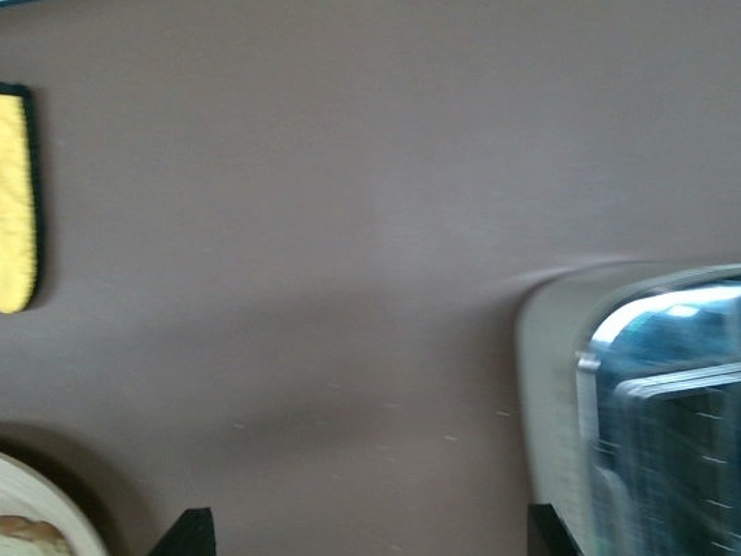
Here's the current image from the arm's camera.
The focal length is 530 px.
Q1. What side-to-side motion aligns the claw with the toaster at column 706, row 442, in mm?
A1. right: 171 millimeters

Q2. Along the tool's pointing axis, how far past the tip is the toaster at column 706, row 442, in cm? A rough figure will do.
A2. 11 centimeters

